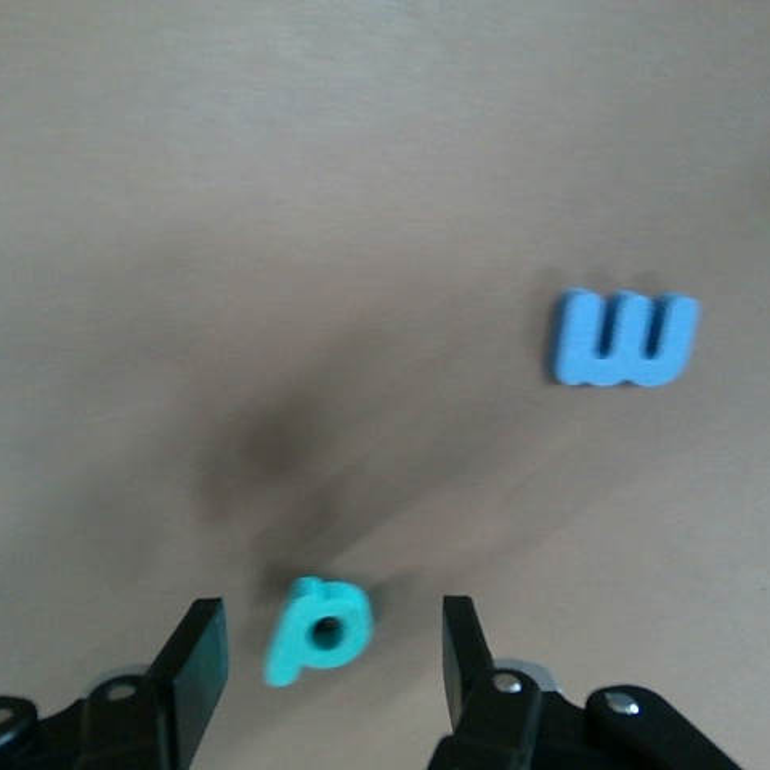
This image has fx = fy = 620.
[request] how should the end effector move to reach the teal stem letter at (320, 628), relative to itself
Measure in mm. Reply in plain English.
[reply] Approximately 5 mm to the left, 6 mm down and 12 mm forward.
